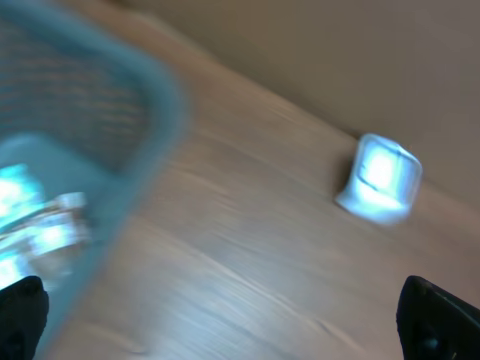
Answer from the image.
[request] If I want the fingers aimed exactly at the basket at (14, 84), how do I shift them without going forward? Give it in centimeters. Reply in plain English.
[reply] Move the gripper 24.2 cm to the left and 0.2 cm up.
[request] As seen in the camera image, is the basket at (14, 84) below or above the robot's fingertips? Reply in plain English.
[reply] The basket at (14, 84) appears above the robot's fingertips in the camera image.
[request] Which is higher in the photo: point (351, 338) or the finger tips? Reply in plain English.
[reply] In the photo, the finger tips appear higher than point (351, 338).
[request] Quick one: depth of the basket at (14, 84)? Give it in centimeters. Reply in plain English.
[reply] Close to 41.0 cm.
